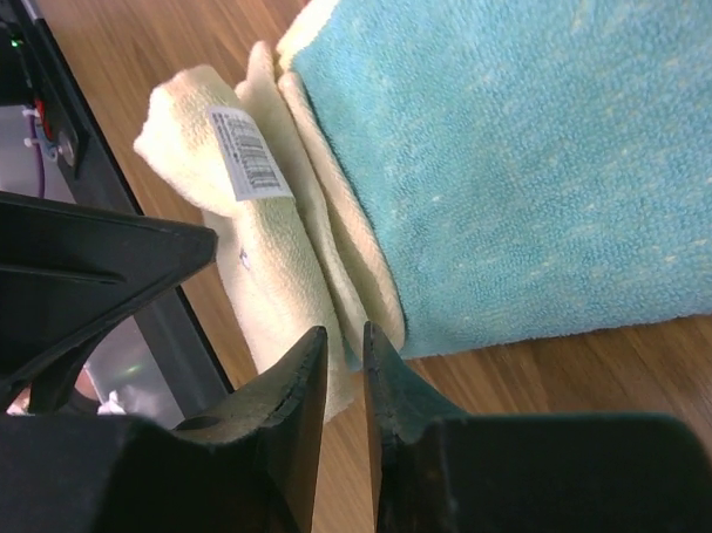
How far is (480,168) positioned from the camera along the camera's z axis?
5.25 inches

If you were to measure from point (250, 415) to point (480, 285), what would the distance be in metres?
0.09

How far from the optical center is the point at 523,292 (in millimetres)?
135

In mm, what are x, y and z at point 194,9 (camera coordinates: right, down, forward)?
(-75, -118, 215)

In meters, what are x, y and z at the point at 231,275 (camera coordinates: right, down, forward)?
(-0.052, 0.004, 0.195)

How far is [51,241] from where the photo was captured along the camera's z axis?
0.533 feet

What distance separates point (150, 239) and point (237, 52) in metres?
0.09

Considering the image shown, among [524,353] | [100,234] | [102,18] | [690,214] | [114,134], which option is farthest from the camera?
[114,134]

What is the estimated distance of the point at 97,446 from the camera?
0.03 metres

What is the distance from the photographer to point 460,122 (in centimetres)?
13.4

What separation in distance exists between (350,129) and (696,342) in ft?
0.39

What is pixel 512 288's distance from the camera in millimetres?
136

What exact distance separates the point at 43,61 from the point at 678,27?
0.45m

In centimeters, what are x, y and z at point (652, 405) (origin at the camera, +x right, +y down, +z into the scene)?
(7.9, 3.7, 12.0)

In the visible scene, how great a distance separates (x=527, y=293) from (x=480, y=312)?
17 millimetres

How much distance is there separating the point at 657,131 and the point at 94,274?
176 mm

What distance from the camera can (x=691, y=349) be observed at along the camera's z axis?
110 mm

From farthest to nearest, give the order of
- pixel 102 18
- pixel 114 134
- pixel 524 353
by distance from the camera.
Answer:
pixel 114 134 → pixel 102 18 → pixel 524 353

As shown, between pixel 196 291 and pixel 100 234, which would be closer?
pixel 100 234

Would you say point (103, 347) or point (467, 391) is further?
point (103, 347)

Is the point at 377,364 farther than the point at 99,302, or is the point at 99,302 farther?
the point at 99,302

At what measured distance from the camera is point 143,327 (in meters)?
0.45

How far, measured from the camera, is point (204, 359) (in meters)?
0.36
